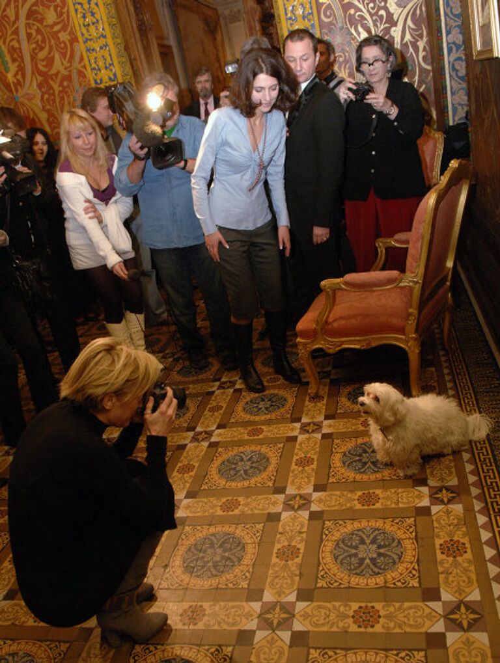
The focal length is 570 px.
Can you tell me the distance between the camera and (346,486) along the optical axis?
2.37 metres

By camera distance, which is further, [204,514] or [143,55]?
[143,55]

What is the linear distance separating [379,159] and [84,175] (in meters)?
1.61

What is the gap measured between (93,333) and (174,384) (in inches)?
56.0

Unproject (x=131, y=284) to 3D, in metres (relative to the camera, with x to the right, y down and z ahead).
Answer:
(-0.70, -0.28, 3.38)

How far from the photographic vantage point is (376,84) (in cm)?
301

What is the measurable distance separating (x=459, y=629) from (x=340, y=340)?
1.45m

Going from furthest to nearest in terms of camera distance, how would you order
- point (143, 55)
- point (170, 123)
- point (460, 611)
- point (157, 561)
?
point (143, 55) > point (170, 123) > point (157, 561) > point (460, 611)

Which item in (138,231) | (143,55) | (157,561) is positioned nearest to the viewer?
(157,561)

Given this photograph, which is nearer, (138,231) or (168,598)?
(168,598)

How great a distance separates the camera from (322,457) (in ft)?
8.48

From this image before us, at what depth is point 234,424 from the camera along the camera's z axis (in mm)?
3004

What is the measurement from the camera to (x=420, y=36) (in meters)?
3.72

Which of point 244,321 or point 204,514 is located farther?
point 244,321

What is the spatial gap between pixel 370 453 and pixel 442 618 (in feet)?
2.88

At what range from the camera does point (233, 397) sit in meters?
3.27

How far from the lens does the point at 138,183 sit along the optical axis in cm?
310

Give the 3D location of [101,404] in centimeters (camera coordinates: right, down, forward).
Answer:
(-43, 21, 164)

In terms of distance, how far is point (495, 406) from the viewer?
105 inches

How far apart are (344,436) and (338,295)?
0.73 m

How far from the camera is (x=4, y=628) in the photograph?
81.4 inches

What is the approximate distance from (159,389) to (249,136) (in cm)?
150

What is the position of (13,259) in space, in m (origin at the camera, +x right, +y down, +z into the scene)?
(-1.24, -0.38, 3.00)
